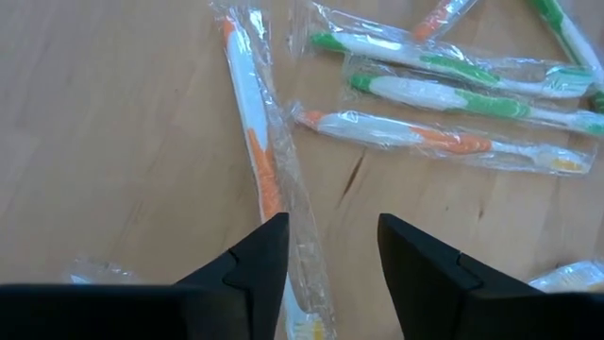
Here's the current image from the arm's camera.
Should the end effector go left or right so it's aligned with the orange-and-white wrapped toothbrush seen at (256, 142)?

Left

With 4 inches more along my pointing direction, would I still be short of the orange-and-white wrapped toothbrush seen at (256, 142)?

No

